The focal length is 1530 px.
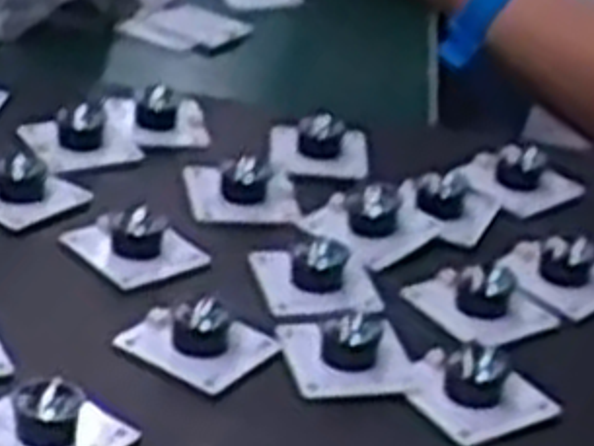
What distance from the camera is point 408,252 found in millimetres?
615

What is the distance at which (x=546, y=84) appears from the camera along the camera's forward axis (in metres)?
0.94

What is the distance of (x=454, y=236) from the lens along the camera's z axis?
2.105 ft

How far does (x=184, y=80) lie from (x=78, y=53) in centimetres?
6.2

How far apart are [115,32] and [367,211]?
9.60 inches

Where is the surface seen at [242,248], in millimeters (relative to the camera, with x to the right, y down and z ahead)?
(-22, 10, 610)

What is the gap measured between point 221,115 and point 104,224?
0.12m

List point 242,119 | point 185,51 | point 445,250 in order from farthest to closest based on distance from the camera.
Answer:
1. point 185,51
2. point 242,119
3. point 445,250

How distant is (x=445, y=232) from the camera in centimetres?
63.4

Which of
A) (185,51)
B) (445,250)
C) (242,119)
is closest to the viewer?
(445,250)

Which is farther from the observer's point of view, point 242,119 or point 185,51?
point 185,51

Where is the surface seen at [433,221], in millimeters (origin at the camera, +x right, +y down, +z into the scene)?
(55, -1, 628)

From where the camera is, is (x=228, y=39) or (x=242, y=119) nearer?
(x=242, y=119)

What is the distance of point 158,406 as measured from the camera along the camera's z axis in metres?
0.51

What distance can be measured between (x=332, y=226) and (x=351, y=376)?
0.348 ft

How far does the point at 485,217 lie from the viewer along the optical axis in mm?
684

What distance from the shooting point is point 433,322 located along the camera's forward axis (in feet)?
1.92

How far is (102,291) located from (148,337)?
4.7 centimetres

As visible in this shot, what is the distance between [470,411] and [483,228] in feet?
0.59

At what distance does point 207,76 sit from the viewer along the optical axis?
79.7 centimetres

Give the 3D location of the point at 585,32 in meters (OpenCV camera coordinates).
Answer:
(0.160, -0.106, 0.878)

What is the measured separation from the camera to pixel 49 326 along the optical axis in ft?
1.79
